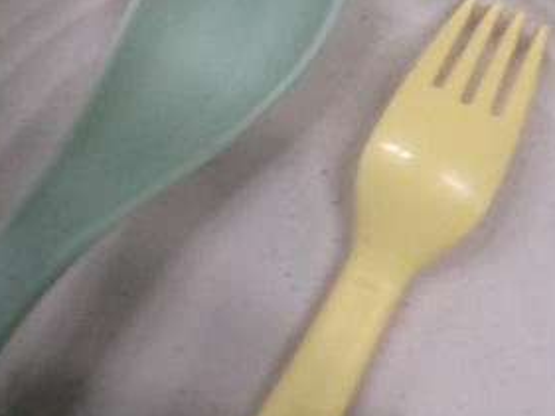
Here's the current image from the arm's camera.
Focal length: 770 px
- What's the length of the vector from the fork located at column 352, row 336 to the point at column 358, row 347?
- 0.1 inches
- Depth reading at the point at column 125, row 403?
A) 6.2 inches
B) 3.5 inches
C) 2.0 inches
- A
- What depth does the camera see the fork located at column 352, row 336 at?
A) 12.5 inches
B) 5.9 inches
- B
